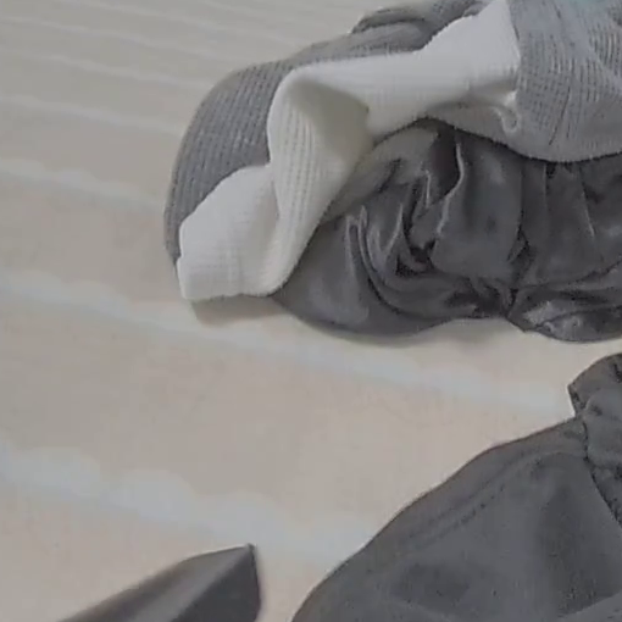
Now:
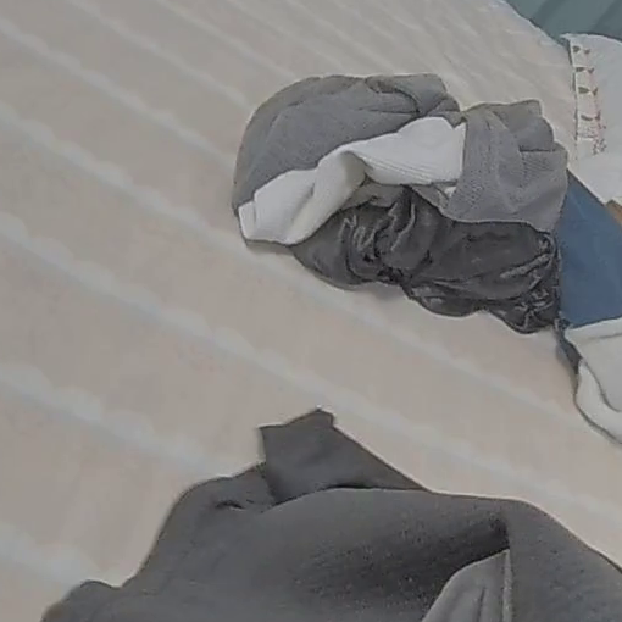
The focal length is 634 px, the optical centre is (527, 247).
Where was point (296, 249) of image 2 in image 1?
[286, 298]
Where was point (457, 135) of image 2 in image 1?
[498, 12]
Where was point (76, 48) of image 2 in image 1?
out of view
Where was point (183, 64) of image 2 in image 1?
[115, 117]
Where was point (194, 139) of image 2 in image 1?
[118, 193]
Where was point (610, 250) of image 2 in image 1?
out of view
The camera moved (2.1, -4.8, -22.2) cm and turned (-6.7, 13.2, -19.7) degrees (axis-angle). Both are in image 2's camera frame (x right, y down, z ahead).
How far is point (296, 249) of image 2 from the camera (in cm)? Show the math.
In image 1: (286, 298)
Lens distortion: too large to triangulate
Estimated depth: about 43.0 cm
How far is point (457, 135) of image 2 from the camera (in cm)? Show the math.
In image 1: (498, 12)
Lens distortion: too large to triangulate
Estimated depth: about 44.5 cm
